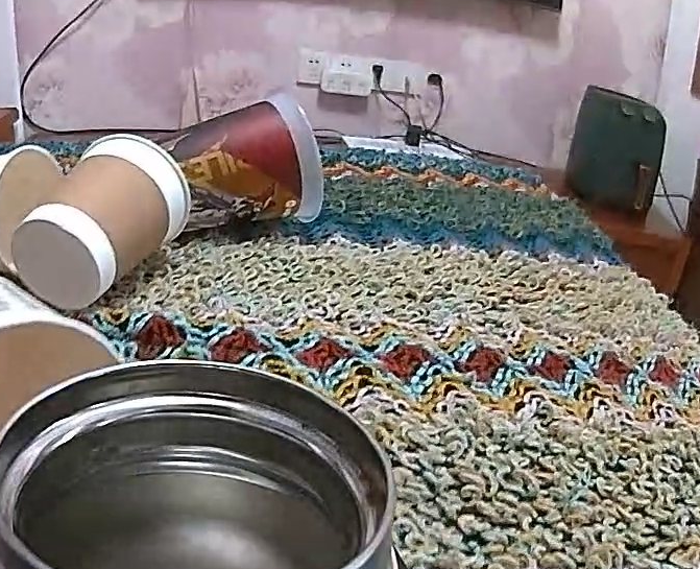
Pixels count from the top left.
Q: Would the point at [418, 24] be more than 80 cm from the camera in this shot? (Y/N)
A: Y.
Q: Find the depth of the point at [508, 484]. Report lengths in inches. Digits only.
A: 9.6
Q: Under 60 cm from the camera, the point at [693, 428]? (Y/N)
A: Y.
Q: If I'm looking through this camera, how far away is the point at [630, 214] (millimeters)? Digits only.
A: 1621
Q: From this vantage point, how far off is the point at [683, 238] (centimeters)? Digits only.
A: 159.3
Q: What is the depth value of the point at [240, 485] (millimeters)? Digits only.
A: 109
